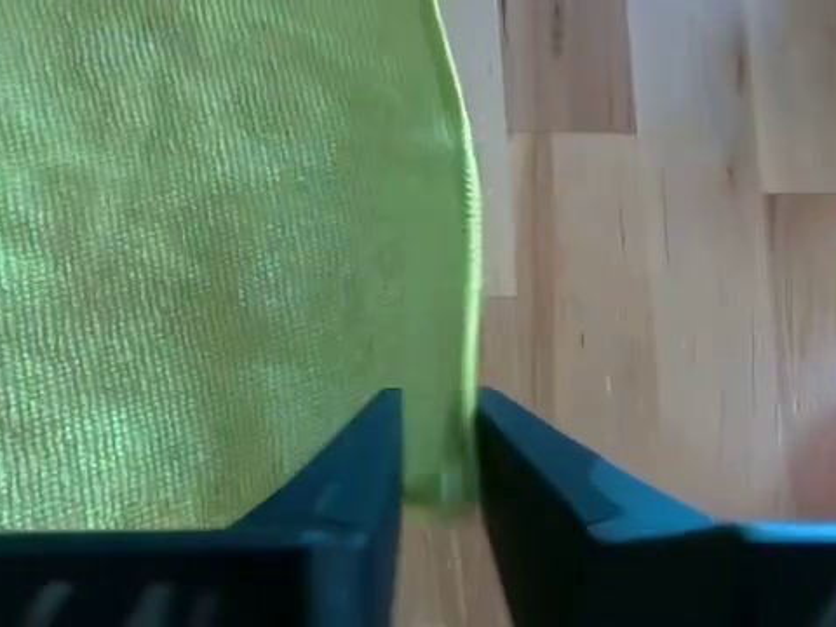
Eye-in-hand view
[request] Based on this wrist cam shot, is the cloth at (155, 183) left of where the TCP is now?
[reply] Yes
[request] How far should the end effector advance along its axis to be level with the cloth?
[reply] 6 cm
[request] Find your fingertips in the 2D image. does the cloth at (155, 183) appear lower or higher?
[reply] Higher
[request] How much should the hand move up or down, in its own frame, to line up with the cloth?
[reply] 4 cm up
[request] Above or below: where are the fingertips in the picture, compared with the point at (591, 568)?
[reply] Above
